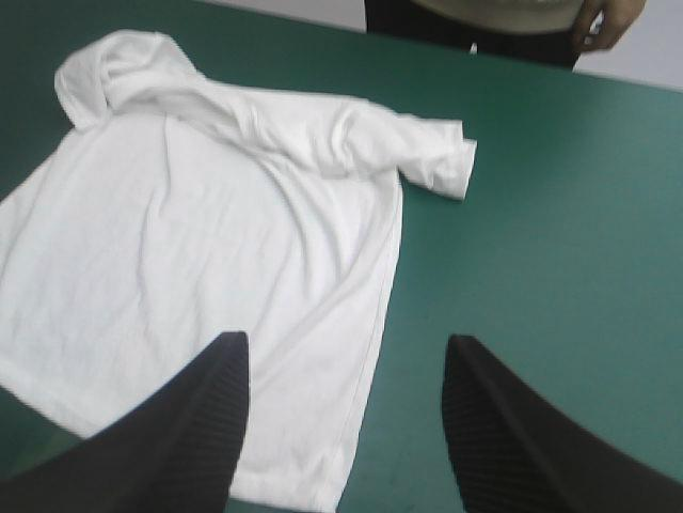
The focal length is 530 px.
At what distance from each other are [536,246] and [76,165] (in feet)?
1.630

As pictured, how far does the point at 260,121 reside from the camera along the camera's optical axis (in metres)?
0.585

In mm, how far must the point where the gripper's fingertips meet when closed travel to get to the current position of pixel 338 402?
330

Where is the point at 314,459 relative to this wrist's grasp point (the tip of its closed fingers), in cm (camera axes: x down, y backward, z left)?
(14.3, -28.6, 2.1)

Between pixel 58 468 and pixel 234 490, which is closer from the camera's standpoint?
pixel 58 468

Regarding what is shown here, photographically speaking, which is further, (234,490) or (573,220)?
(573,220)

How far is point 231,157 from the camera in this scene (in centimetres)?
59.5

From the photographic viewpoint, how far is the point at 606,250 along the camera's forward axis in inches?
20.49

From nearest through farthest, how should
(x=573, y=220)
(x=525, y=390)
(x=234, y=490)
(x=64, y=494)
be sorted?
(x=64, y=494)
(x=525, y=390)
(x=234, y=490)
(x=573, y=220)

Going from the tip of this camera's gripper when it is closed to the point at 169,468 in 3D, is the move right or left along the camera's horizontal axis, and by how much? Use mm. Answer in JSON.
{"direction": "left", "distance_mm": 24}

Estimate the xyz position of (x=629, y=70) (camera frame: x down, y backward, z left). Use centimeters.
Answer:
(-54.2, -178.5, -96.9)

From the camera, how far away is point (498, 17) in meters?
0.763

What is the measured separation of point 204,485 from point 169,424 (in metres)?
0.017

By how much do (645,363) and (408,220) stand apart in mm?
244

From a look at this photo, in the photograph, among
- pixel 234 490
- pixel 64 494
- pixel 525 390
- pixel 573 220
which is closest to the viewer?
pixel 64 494

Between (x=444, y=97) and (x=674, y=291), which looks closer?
(x=674, y=291)

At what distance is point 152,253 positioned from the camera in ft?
1.719

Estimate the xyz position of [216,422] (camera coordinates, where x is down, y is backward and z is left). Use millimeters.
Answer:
(34, -95, 22)

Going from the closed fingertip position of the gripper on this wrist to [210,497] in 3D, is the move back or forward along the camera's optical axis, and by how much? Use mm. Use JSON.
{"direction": "back", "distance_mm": 28}

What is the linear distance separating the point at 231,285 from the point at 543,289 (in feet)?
0.969

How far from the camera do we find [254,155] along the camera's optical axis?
590 millimetres

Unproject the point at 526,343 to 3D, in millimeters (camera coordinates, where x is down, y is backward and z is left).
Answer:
(99, -468, -165)

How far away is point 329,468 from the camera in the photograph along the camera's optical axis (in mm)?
405

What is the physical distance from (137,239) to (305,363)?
0.719 feet

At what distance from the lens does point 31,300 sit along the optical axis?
19.62 inches

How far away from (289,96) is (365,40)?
0.160 metres

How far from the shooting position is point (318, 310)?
0.482 meters
